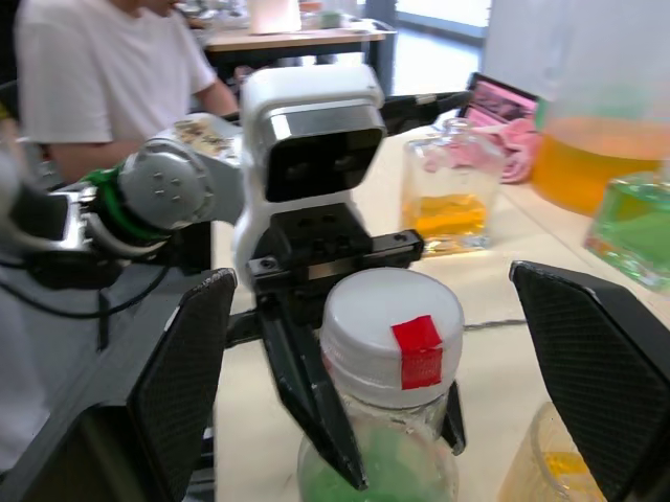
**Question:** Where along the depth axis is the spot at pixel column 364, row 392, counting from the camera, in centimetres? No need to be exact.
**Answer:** It's 10 centimetres away.

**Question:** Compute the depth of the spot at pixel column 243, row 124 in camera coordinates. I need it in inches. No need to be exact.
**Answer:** Roughly 5 inches.

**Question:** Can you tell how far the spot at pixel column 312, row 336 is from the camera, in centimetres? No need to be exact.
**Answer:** Roughly 15 centimetres from the viewpoint.

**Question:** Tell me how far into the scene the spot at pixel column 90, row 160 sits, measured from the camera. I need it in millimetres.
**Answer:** Roughly 830 millimetres from the viewpoint.

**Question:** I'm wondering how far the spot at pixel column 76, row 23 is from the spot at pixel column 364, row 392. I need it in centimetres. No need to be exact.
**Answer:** About 94 centimetres, straight-line.

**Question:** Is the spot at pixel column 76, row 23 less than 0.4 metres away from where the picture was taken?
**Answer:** No.

